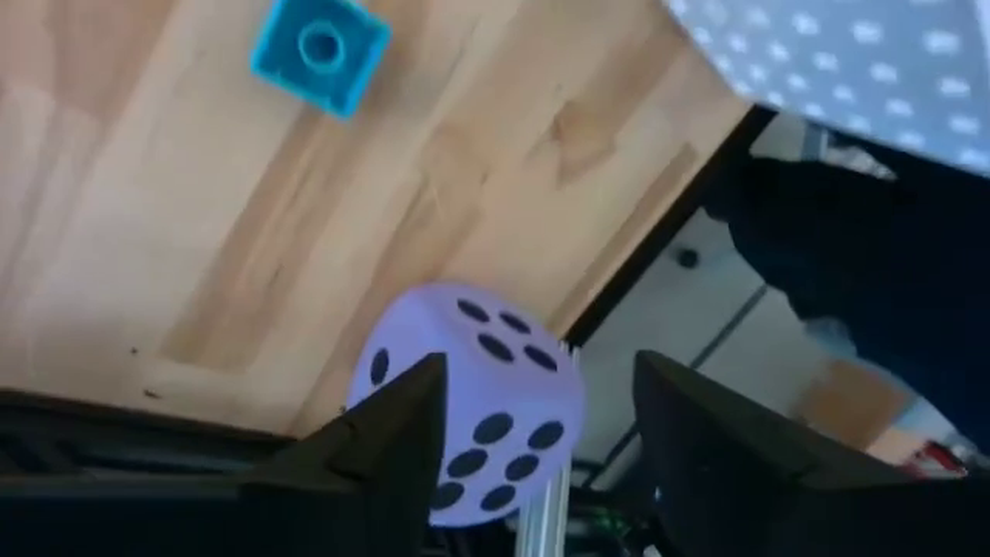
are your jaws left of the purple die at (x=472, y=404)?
No

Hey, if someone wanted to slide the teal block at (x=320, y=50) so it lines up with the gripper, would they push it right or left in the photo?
Right

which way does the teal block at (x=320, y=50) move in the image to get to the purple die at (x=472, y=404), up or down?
Down

